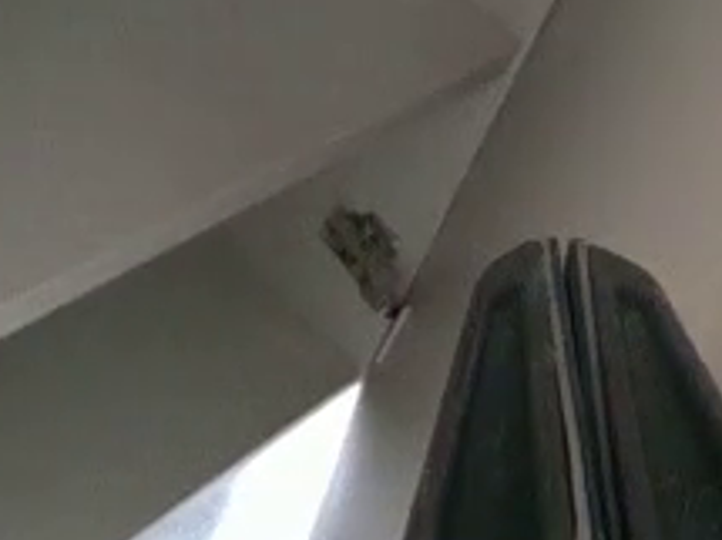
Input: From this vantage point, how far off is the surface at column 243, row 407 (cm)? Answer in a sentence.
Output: The camera is 63.6 centimeters from the surface at column 243, row 407.
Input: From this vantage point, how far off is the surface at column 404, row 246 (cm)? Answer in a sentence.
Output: The camera is 57.1 centimeters from the surface at column 404, row 246.
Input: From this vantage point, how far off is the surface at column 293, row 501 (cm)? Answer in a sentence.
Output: The camera is 74.1 centimeters from the surface at column 293, row 501.
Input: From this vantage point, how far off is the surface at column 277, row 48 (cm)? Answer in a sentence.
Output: The camera is 43.0 centimeters from the surface at column 277, row 48.
